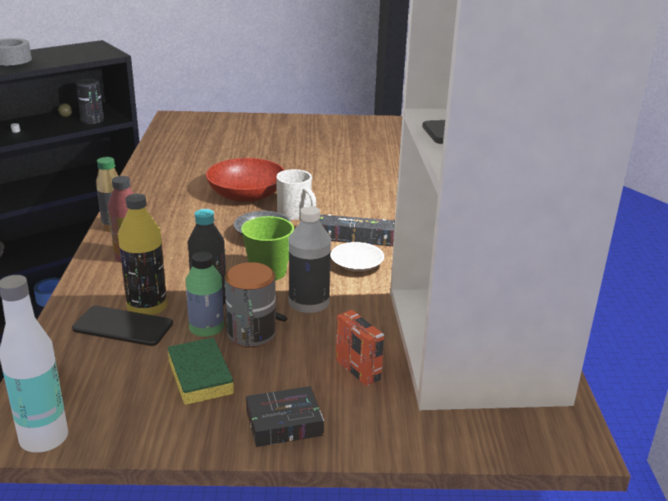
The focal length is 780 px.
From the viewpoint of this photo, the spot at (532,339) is 102 cm away.
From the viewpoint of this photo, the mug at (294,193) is 153 cm away.
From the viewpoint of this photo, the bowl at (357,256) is 142 cm away.
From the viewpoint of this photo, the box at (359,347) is 109 cm away.
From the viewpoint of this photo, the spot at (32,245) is 248 cm away.
